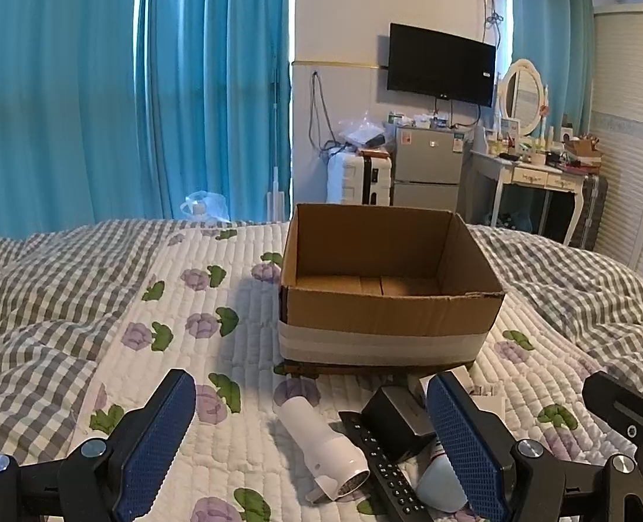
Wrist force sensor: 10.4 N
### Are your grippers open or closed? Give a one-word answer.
Open

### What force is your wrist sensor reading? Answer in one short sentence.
My wrist force sensor reads 10.4 N.

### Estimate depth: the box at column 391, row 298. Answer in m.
It's roughly 0.311 metres from the lens.

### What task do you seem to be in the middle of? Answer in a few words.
Packing items into a box

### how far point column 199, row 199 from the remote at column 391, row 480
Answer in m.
1.989 metres

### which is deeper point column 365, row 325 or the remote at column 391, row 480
Point column 365, row 325 lies farther out.

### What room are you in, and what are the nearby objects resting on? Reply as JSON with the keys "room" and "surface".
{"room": "bedroom", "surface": "bed"}

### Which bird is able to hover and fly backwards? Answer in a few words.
The hummingbird

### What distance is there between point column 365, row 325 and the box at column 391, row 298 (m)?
About 0.036 metres, straight-line.

